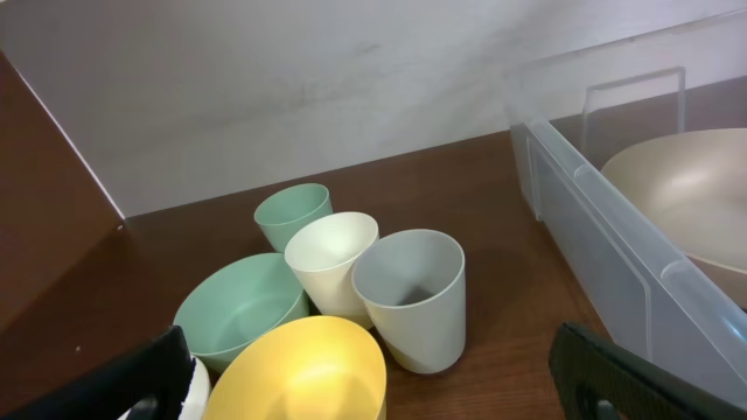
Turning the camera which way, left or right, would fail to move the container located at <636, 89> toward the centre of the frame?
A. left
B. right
A.
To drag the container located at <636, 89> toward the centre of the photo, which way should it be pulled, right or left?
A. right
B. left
B.
